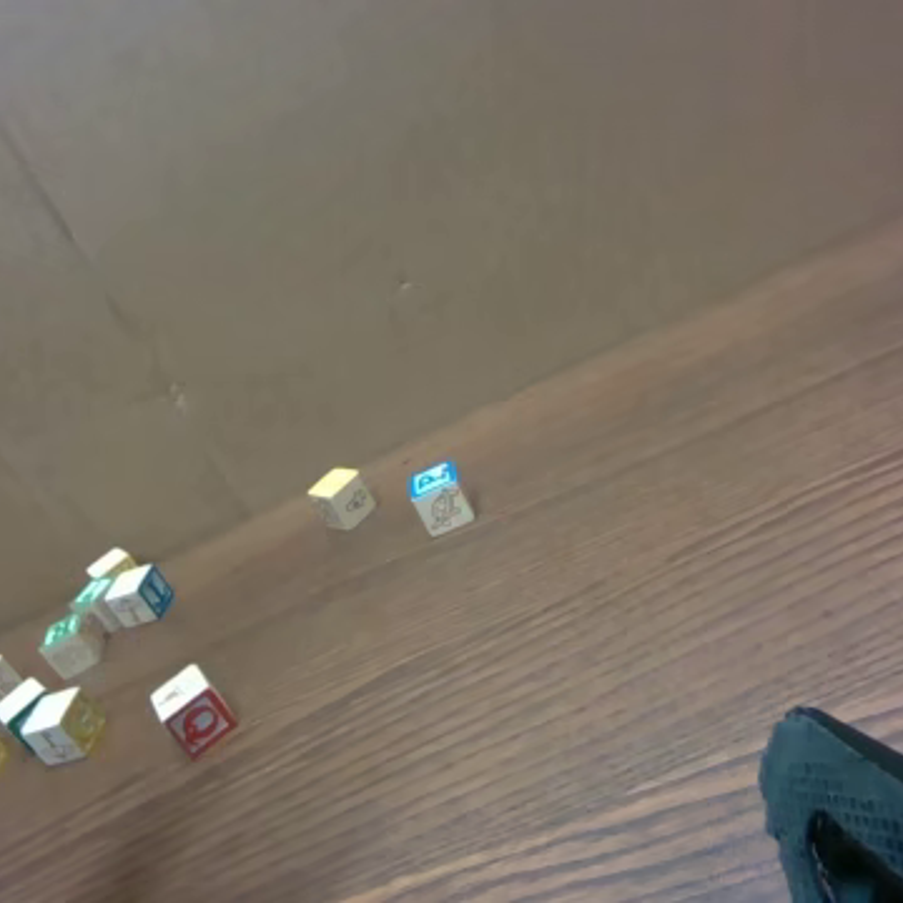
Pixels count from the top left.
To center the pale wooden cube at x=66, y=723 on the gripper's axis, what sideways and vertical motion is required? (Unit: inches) left by 7.2 inches, down by 10.6 inches
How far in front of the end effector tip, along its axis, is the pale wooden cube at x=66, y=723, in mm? ~287 millimeters
